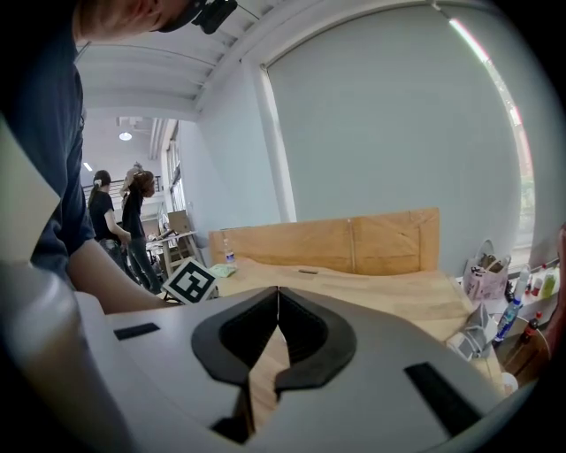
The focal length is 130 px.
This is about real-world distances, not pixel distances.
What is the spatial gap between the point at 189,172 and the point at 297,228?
238.3 cm

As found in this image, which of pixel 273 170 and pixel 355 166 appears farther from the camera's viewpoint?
pixel 273 170

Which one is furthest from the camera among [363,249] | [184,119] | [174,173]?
[174,173]

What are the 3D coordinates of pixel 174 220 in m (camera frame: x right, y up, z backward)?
(-2.034, 0.065, -2.138)

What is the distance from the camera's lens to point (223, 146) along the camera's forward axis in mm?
1248

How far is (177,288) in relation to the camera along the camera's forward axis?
155 millimetres

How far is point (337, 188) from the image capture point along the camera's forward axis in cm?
82.0

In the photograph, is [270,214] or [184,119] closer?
[270,214]

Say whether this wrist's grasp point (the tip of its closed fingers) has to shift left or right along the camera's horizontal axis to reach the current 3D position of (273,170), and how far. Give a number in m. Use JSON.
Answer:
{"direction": "left", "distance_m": 0.053}

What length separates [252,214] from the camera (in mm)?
1123

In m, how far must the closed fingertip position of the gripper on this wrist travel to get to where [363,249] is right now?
0.63

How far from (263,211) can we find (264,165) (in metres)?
0.35

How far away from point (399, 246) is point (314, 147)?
78.9 centimetres

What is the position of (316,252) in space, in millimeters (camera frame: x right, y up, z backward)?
(197, -164, -751)

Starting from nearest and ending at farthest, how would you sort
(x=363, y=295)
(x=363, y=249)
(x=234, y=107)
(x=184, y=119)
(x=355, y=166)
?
(x=363, y=295) < (x=363, y=249) < (x=355, y=166) < (x=234, y=107) < (x=184, y=119)

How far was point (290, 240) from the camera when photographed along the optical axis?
2.778 ft

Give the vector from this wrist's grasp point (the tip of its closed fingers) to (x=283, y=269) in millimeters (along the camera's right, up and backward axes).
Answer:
(15, -231, -709)

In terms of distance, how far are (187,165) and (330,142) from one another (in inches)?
99.67

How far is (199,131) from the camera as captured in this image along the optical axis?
160.9 centimetres

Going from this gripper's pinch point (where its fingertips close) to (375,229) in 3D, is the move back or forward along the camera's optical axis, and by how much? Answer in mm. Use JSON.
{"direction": "forward", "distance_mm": 439}

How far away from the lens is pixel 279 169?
95.1 cm

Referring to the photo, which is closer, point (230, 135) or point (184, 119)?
point (230, 135)

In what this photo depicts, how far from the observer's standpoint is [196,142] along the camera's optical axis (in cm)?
170.9

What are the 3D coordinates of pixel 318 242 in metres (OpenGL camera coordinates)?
(0.205, -0.105, -0.730)

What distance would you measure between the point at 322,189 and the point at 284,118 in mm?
680

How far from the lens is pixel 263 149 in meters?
0.91

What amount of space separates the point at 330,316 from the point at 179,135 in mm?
3975
